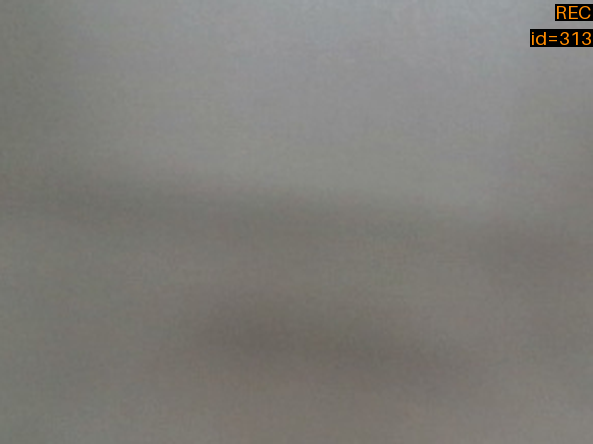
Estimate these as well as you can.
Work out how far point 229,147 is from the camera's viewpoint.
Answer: 55.2 cm
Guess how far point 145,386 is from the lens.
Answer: 59.6 cm
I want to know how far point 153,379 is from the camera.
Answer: 59.4 cm
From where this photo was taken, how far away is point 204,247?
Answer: 57.0 cm
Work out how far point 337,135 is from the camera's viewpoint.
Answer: 54.5 cm
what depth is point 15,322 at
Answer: 59.4 cm
